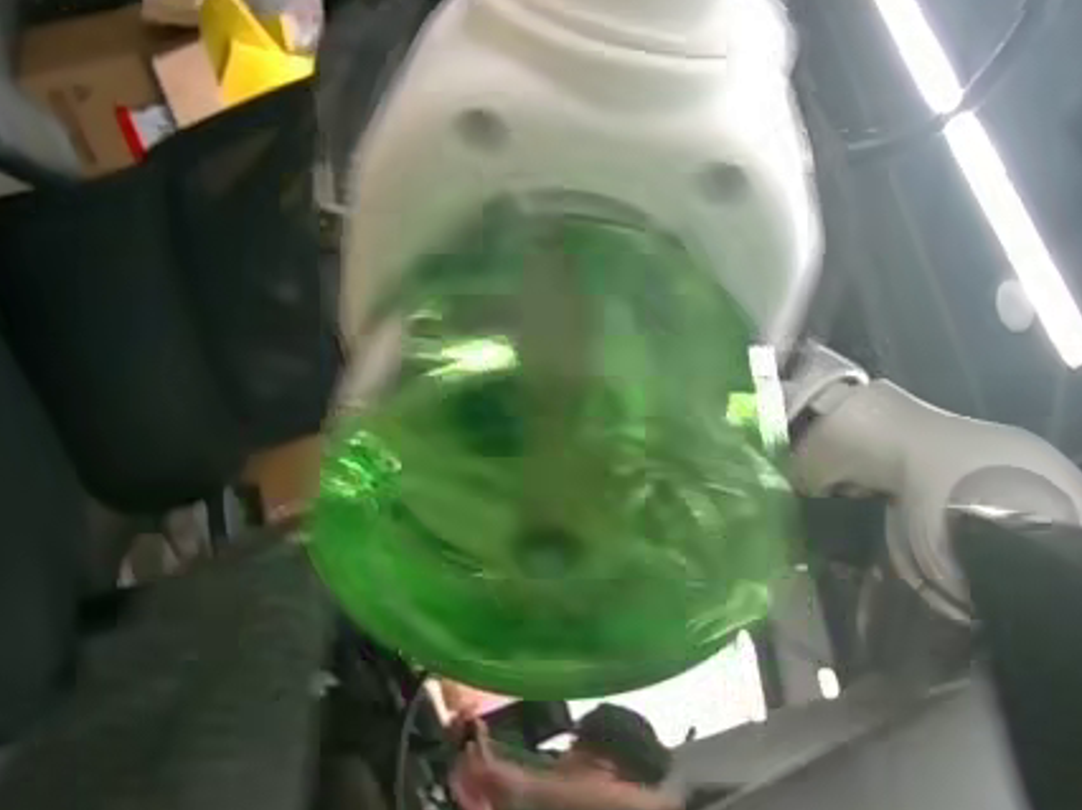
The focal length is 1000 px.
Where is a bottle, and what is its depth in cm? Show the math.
Pixel: (549, 519)
Endpoints: (515, 693), (620, 214)
Apparent size = sqrt((620 - 515)^2 + (693 - 214)^2) = 490 px
Physical size: about 5.0 cm
Distance = focal length * physical size / apparent size = 1000 * 5.0 / 490 = 10.2 cm
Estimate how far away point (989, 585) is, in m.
0.101
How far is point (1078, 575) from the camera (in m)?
0.088
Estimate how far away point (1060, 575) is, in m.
0.090
